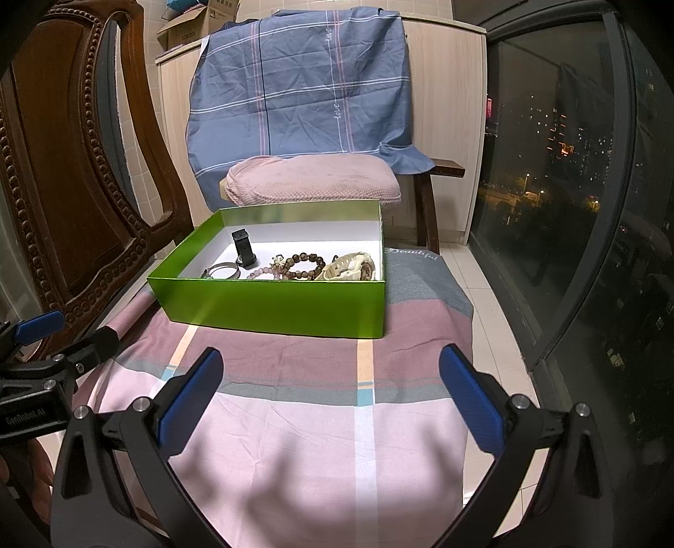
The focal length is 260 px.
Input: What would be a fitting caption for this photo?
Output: A robotic gripper faces an open box of bracelets and small items on a cloth-covered surface at night.
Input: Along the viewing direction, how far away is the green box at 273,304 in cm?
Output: 24 cm
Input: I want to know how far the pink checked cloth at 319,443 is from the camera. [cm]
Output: 17 cm
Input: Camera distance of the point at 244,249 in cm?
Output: 36 cm
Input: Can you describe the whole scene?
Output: An open green box with a white interior holds beaded bracelets and other small items, resting on a pink and grey striped cloth. Black gripper jaws with blue pads reach in from the bottom, and a carved wooden chair stands on the left. Behind are a blue cloth and a pink cushion, while dark windows on the right show city lights at night.
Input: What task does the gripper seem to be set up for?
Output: Picking up or sorting small accessories
